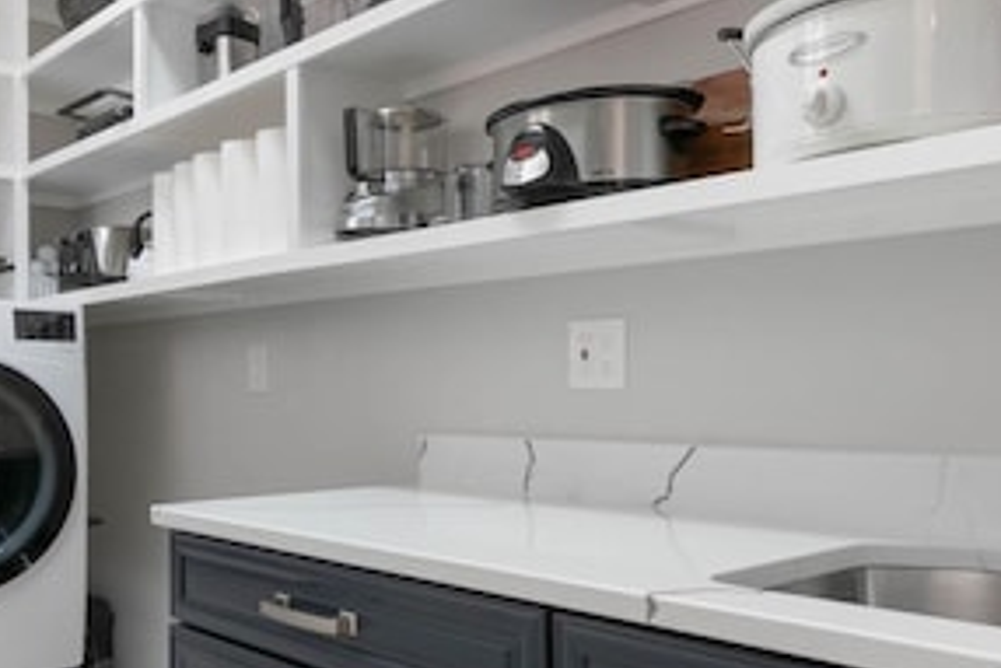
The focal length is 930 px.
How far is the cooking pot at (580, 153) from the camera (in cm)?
128.9
